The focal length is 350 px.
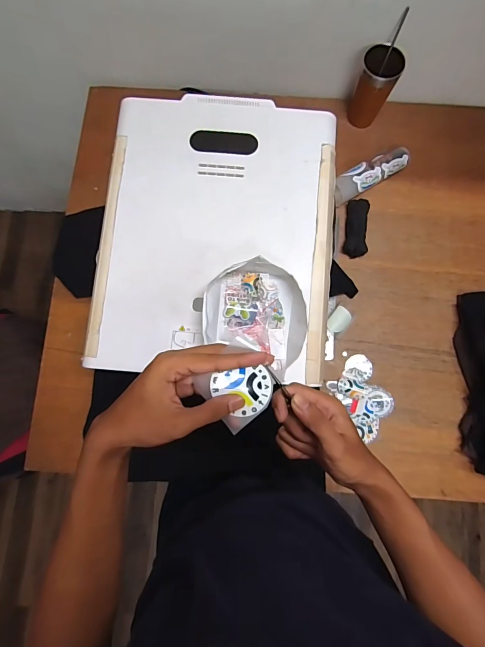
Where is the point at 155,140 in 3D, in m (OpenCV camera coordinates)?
(-0.159, -0.334, 0.628)

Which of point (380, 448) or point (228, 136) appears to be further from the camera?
point (380, 448)

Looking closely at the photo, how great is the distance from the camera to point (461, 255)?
2.520 feet

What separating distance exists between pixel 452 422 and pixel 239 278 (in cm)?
53.8

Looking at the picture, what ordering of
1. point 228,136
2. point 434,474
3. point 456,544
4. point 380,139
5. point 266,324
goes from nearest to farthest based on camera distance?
point 266,324 → point 228,136 → point 434,474 → point 380,139 → point 456,544

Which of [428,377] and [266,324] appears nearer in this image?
[266,324]

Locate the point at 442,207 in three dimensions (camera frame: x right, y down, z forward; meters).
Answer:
(0.458, -0.266, 0.792)

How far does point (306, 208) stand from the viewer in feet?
1.98

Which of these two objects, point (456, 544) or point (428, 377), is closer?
point (428, 377)

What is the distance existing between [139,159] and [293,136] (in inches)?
11.08

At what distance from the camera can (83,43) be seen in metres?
0.93

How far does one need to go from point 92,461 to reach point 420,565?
13.69 inches

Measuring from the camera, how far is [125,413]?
1.030ft

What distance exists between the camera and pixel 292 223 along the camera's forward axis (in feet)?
1.97

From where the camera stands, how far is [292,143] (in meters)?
0.62

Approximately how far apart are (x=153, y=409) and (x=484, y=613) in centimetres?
38.3

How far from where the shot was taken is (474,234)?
774 millimetres

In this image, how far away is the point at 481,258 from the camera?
2.534 feet

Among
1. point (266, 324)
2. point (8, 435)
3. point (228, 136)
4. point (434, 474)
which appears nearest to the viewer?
point (266, 324)

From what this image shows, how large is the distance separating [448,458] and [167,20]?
4.027 ft

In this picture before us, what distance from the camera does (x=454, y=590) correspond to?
347 mm

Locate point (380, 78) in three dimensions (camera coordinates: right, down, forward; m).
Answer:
(0.278, -0.494, 0.696)
